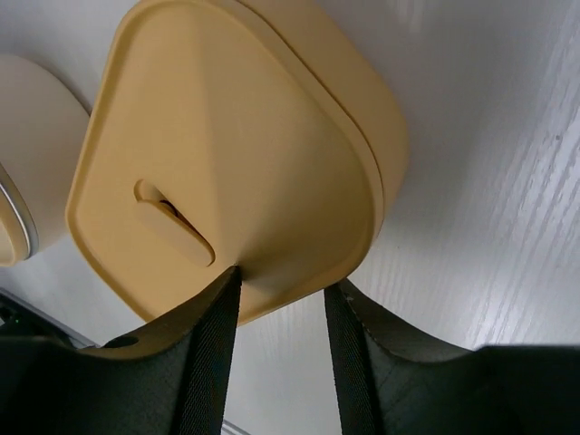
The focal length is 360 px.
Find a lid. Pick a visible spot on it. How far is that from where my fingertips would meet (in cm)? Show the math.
Where the fingertips would meet: at (281, 268), depth ~ 14.9 cm
Lid: at (222, 159), depth ~ 11.4 cm
Forward = object depth - fingertip depth = 11.4 - 14.9 = -3.5 cm
Right of the fingertips ~ -1.8 cm
Down from the fingertips ~ -4.0 cm
Straight-line distance = sqrt(forward**2 + right**2 + down**2) = sqrt((-3.5)**2 + (-1.8)**2 + (-4.0)**2) = 5.6 cm
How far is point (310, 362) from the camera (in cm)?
24.7
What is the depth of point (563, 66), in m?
0.099
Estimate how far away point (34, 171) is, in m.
0.183
